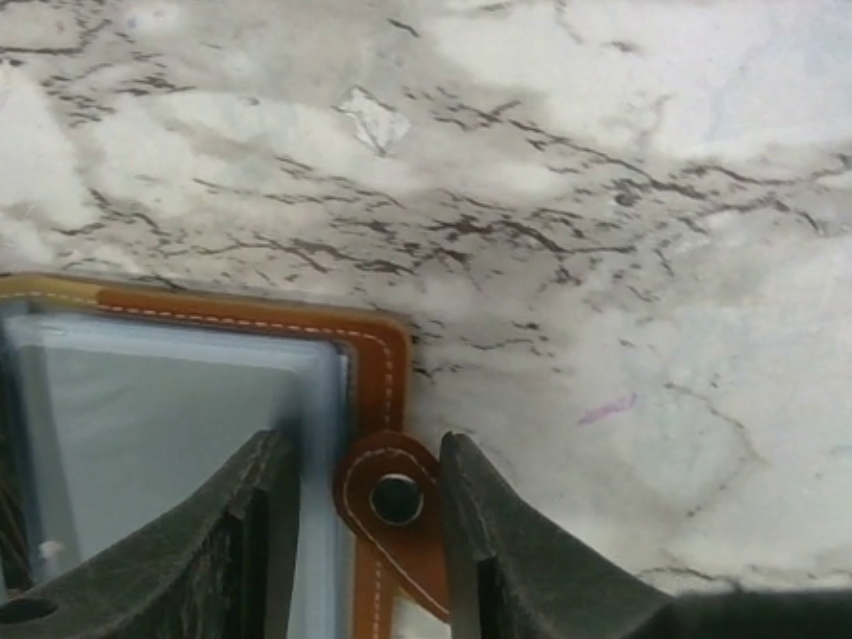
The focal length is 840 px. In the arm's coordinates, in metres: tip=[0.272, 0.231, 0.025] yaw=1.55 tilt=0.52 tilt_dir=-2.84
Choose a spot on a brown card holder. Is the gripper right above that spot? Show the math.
Brown card holder: at (400, 547)
Where the gripper would land: (372, 439)
Offset right in the image ~ 0.004 m
Offset up in the image ~ -0.024 m
Image right, in the arm's axes = (cos(yaw), sin(yaw)) = (cos(1.55), sin(1.55)) = (0.021, 1.000)
Image up, in the arm's axes = (-sin(yaw), cos(yaw)) = (-1.000, 0.021)
Move = offset right * image right + offset up * image up = 0.004 * (0.021, 1.000) + (-0.024) * (-1.000, 0.021) = (0.024, 0.003) m
Goal = tip + move = (0.272, 0.231) + (0.024, 0.003) = (0.296, 0.234) m
Length of the move = sqrt(0.024**2 + 0.003**2) = 0.024 m
Lined up (within 0.02 m)? 0.024 >= 0.02, so no
